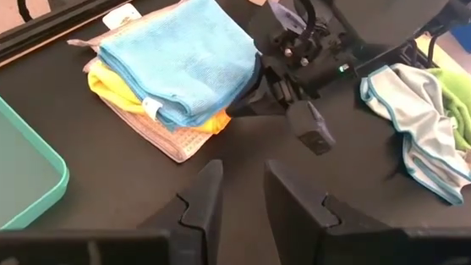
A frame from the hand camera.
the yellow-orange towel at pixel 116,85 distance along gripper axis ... 8.5 in.
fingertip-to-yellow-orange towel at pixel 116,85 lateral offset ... 5.1 in to the left.
